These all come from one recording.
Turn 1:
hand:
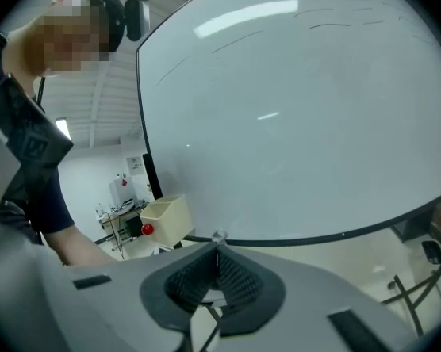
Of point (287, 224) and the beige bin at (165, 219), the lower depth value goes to point (287, 224).
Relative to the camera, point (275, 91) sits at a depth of 18.6 cm.
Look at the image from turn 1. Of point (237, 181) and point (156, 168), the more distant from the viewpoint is point (156, 168).
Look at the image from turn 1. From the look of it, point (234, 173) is 25.2 cm from the camera.
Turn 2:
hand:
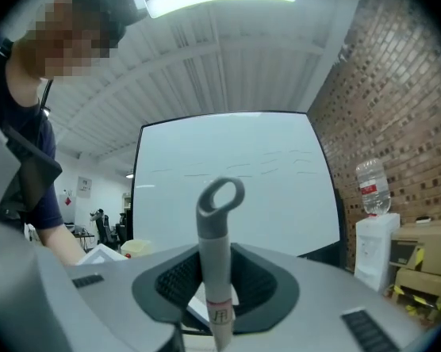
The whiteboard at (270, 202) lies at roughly 55.8 cm from the camera.
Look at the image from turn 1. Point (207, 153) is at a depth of 27.2 cm.
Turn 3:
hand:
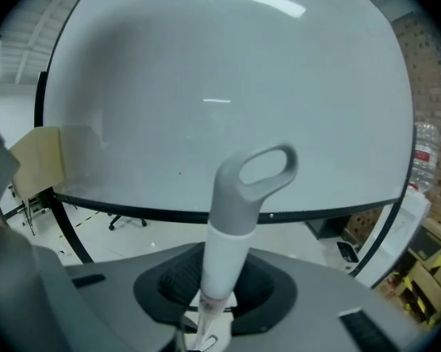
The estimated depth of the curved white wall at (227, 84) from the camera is 11.6 cm.
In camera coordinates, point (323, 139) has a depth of 13.2 cm.
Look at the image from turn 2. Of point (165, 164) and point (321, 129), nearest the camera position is point (165, 164).
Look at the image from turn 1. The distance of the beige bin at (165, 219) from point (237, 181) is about 19.6 cm.
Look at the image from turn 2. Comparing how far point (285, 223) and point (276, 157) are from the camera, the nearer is point (285, 223).
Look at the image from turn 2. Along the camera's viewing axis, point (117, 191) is 332.4 cm out.
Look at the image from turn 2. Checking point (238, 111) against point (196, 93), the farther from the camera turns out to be point (196, 93).
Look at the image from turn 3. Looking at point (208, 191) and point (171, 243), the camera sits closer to point (208, 191).
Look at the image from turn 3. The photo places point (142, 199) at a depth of 14.7 cm.
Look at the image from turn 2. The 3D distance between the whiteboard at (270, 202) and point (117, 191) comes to 469.7 cm.
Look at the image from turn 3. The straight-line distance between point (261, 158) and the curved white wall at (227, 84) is 9.3 cm.
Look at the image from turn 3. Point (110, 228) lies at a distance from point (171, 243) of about 86.5 cm.
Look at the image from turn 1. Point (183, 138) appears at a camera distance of 29.7 cm.
